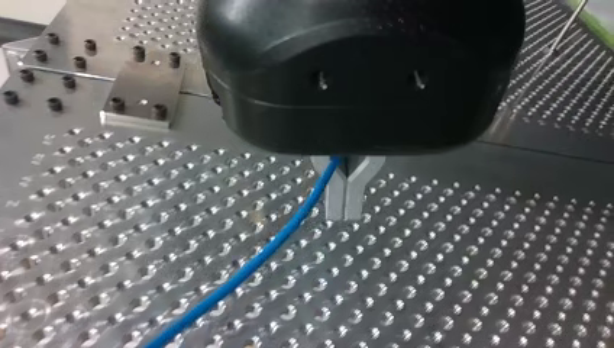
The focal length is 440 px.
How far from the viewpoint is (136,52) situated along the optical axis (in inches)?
15.23

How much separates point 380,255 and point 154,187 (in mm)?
159

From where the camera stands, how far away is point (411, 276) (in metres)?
0.294

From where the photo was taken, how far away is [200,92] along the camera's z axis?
380 mm

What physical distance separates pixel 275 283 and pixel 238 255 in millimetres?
29

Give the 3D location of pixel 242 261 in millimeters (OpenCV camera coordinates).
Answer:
(-43, 45, 270)

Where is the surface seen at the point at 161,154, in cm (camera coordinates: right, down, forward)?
(-10.8, -2.4, 31.7)

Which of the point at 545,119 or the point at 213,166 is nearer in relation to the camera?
the point at 213,166

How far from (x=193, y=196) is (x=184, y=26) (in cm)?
23.9

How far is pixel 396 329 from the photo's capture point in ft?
0.860

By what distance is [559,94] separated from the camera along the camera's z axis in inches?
22.18

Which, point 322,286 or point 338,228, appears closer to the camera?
point 322,286

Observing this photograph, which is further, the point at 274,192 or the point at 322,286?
the point at 274,192

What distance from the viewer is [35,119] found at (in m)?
0.312

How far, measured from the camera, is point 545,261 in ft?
1.100

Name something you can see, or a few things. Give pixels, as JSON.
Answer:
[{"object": "blue cable", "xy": [254, 263]}]

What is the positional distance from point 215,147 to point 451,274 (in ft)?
0.641

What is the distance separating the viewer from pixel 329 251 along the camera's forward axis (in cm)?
29.2
